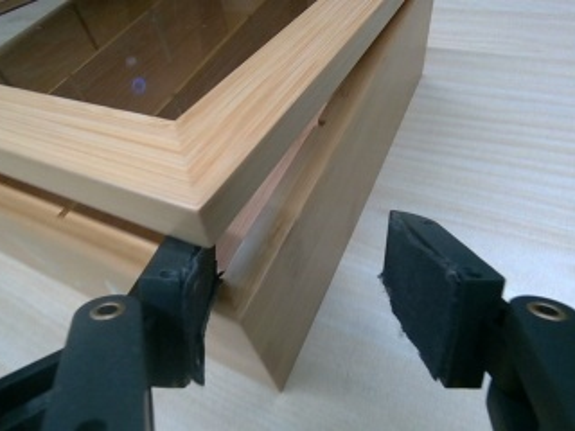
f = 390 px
Which of these is closer to the viewer: the point at (141, 76) or the point at (444, 356)?

The point at (444, 356)

Quick one: depth of the point at (205, 297)? A rough figure will do. Say it as you would aloud.

Three inches

Is the point at (22, 69) at a shallower depth than the point at (130, 139)?

No

